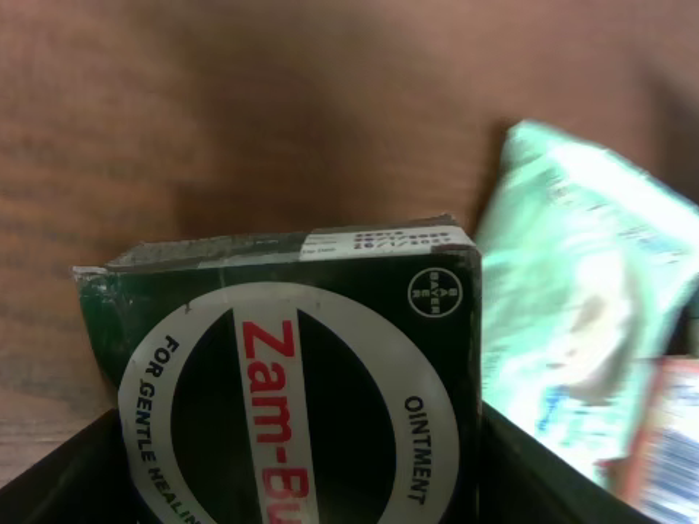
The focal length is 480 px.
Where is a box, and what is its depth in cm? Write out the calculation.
Location: (287, 342)
Endpoints: (111, 380), (478, 368)
Size in pixels = √((478 - 111)² + (380 - 368)²) = 367 px
True size ≈ 6.0 cm
Depth = focal length · true size / size in pixels = 480 · 6.0 / 367 = 7.8 cm
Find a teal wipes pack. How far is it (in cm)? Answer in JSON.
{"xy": [599, 245], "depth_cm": 14.1}
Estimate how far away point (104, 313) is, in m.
0.08
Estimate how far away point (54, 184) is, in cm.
13.7
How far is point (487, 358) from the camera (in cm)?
13.4
